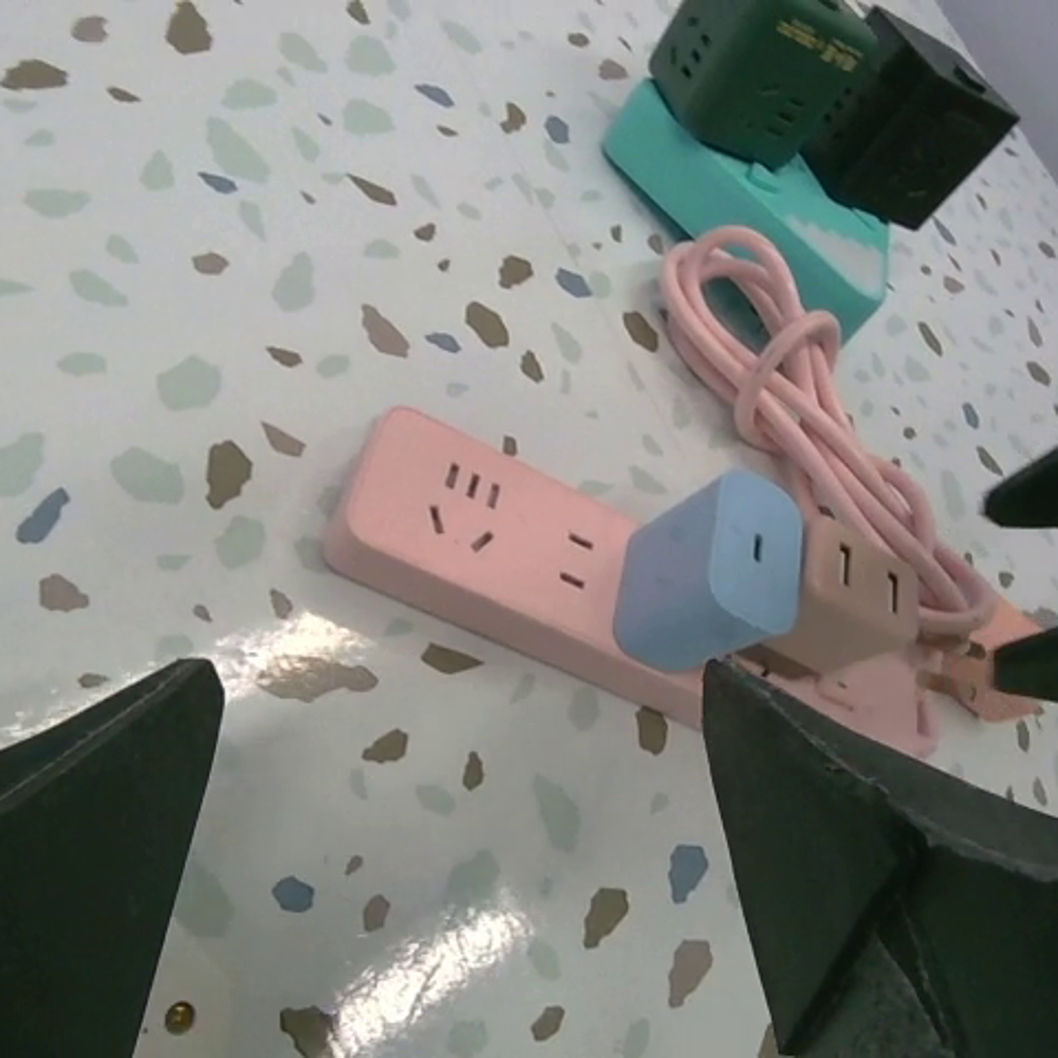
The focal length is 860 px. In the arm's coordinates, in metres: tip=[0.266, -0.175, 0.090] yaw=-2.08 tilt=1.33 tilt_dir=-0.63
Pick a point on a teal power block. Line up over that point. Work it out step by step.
Teal power block: pixel (832, 243)
Spot straight below the gripper: (326, 765)
Offset right in the image ≈ 0.174 m
Offset up in the image ≈ 0.212 m
Image right, in the arm's axes = (cos(yaw), sin(yaw)) = (cos(-2.08), sin(-2.08)) = (-0.487, -0.873)
Image up, in the arm's axes = (-sin(yaw), cos(yaw)) = (0.873, -0.487)
Move = offset right × image right + offset up × image up = 0.174 × (-0.487, -0.873) + 0.212 × (0.873, -0.487) = (0.100, -0.255) m
Target = tip + move = (0.266, -0.175) + (0.100, -0.255) = (0.366, -0.430) m
Distance to move = √(0.100² + (-0.255)²) = 0.274 m
Lined up already (within 0.02 m)? 0.274 ≥ 0.02, so no
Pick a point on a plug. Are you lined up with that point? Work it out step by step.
Plug: pixel (708, 585)
Spot straight below the gripper: (326, 765)
Offset right in the image ≈ 0.070 m
Offset up in the image ≈ 0.036 m
Image right, in the arm's axes = (cos(yaw), sin(yaw)) = (cos(-2.08), sin(-2.08)) = (-0.487, -0.873)
Image up, in the arm's axes = (-sin(yaw), cos(yaw)) = (0.873, -0.487)
Move = offset right × image right + offset up × image up = 0.070 × (-0.487, -0.873) + 0.036 × (0.873, -0.487) = (-0.003, -0.079) m
Target = tip + move = (0.266, -0.175) + (-0.003, -0.079) = (0.263, -0.254) m
Distance to move = √((-0.003)² + (-0.079)²) = 0.079 m
Lined up (within 0.02 m)? 0.079 ≥ 0.02, so no
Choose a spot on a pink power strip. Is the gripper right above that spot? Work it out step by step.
Pink power strip: pixel (450, 527)
Spot straight below the gripper: (326, 765)
Offset right in the image ≈ 0.020 m
Offset up in the image ≈ 0.058 m
Image right, in the arm's axes = (cos(yaw), sin(yaw)) = (cos(-2.08), sin(-2.08)) = (-0.487, -0.873)
Image up, in the arm's axes = (-sin(yaw), cos(yaw)) = (0.873, -0.487)
Move = offset right × image right + offset up × image up = 0.020 × (-0.487, -0.873) + 0.058 × (0.873, -0.487) = (0.041, -0.046) m
Target = tip + move = (0.266, -0.175) + (0.041, -0.046) = (0.307, -0.221) m
Distance to move = √(0.041² + (-0.046)²) = 0.062 m
Lined up (within 0.02 m)? 0.062 ≥ 0.02, so no
